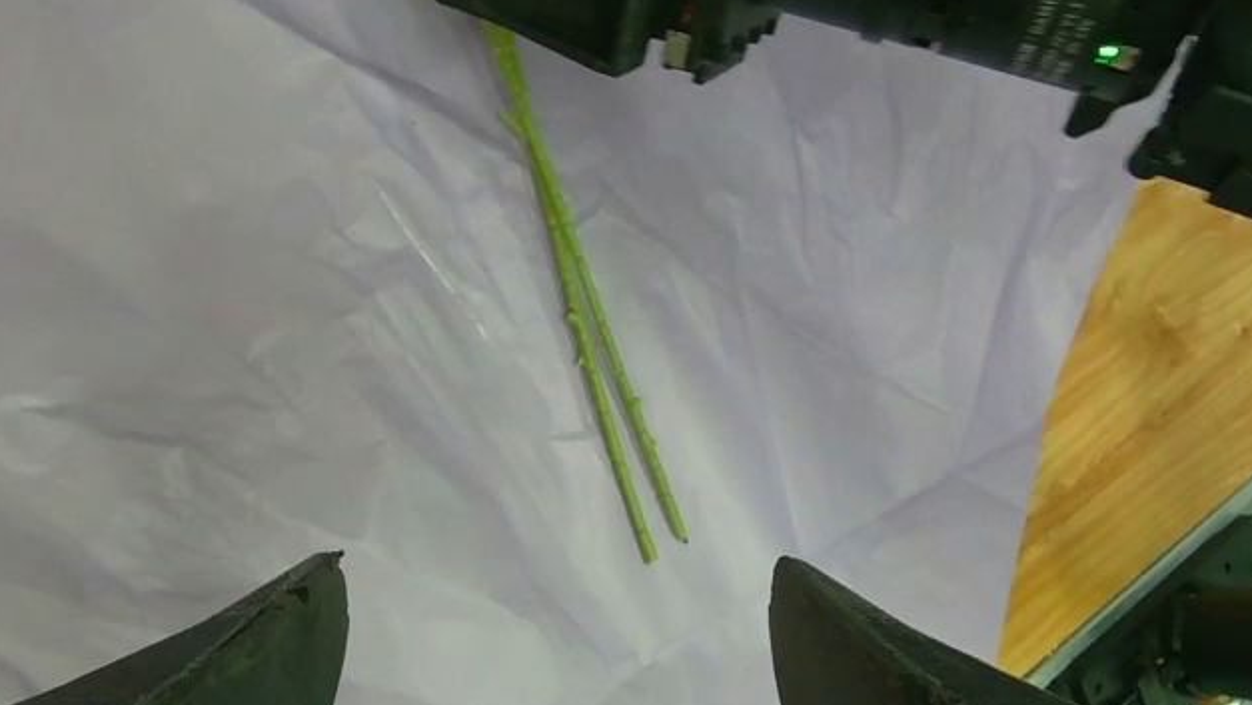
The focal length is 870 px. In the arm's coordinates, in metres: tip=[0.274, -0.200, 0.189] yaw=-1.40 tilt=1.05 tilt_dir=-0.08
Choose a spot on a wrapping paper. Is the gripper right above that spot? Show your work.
Wrapping paper: pixel (138, 348)
Going straight down, the gripper lands at: (361, 564)
Offset right in the image: about -0.075 m
Offset up in the image: about 0.070 m
Image right, in the arm's axes = (cos(yaw), sin(yaw)) = (cos(-1.40), sin(-1.40)) = (0.170, -0.985)
Image up, in the arm's axes = (-sin(yaw), cos(yaw)) = (0.985, 0.170)
Move = offset right * image right + offset up * image up = -0.075 * (0.170, -0.985) + 0.070 * (0.985, 0.170) = (0.056, 0.086) m
Goal = tip + move = (0.274, -0.200) + (0.056, 0.086) = (0.330, -0.114) m
Distance to move = sqrt(0.056^2 + 0.086^2) = 0.103 m
Lined up (within 0.02 m)? 0.103 >= 0.02, so no
